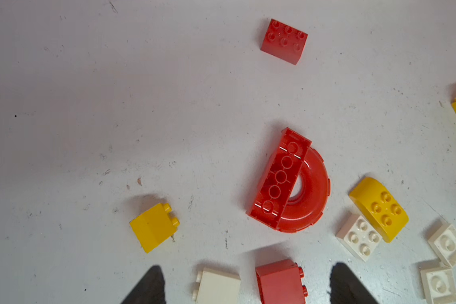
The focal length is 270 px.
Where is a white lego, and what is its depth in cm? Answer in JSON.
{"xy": [216, 293], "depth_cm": 25.8}
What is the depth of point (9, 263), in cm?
25.6
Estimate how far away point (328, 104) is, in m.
0.33
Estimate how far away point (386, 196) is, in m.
0.29
